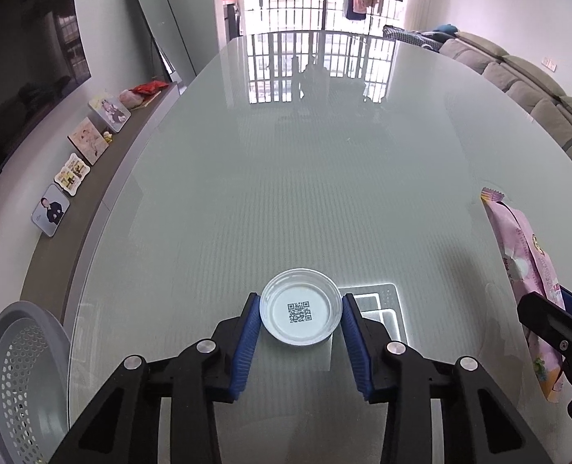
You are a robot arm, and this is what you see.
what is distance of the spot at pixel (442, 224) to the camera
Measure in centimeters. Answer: 16 cm from the camera.
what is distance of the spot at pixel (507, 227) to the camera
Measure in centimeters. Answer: 10 cm from the camera.
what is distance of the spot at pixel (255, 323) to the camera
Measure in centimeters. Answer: 11 cm from the camera.
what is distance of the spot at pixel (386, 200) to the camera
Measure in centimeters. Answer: 17 cm from the camera.
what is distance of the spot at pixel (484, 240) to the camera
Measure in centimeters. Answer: 15 cm from the camera.
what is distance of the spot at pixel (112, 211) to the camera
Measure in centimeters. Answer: 18 cm from the camera.
